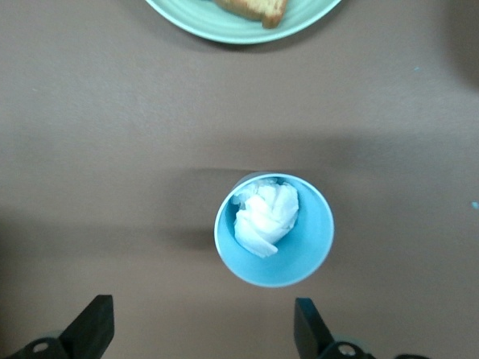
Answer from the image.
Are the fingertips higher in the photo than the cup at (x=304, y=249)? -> No.
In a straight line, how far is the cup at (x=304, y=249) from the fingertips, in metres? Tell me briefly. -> The separation between the fingertips and the cup at (x=304, y=249) measures 0.099 m.
